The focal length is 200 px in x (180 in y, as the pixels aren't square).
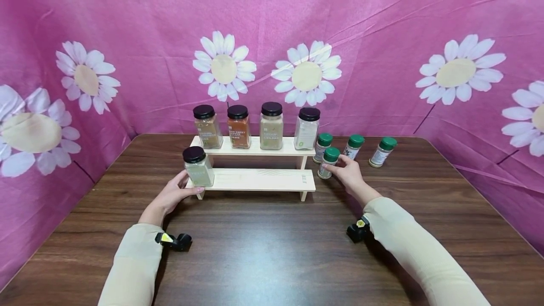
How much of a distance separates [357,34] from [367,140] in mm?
315

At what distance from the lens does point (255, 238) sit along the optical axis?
41.0cm

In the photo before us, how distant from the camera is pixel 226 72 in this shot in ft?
1.742

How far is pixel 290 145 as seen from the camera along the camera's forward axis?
464 millimetres

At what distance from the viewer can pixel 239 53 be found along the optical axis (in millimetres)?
503

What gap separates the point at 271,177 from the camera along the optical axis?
0.469m

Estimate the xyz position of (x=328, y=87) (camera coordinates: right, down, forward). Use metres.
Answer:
(0.170, -0.206, 0.548)

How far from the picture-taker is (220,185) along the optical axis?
0.454 metres

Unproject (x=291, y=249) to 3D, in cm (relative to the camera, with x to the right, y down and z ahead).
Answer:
(4.8, 21.4, 39.4)

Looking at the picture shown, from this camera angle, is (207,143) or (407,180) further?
(407,180)

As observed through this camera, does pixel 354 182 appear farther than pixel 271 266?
Yes

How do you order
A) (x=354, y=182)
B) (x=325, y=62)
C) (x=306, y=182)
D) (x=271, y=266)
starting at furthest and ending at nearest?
(x=325, y=62)
(x=306, y=182)
(x=354, y=182)
(x=271, y=266)

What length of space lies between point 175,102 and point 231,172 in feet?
1.128

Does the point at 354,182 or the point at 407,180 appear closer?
the point at 354,182

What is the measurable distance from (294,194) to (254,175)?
0.371 feet

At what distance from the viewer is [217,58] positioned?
0.523 meters

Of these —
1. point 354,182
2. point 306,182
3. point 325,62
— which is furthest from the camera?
point 325,62

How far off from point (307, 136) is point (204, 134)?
0.225 meters

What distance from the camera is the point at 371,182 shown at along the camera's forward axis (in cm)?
52.9

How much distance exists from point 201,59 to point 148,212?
1.461ft

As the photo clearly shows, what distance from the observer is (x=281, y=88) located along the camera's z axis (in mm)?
552

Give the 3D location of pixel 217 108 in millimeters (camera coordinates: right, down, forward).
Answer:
(-154, -151, 599)

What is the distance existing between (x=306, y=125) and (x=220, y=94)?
0.969ft
